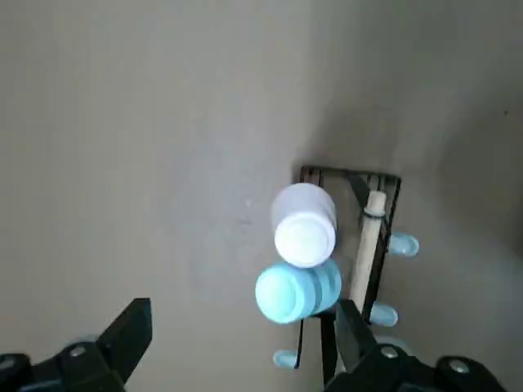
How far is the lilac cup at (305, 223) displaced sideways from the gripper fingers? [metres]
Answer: 0.044 m right to line up with the lilac cup at (305, 223).
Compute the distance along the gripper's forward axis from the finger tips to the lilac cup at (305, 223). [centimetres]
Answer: 13.0 cm from the fingertips.
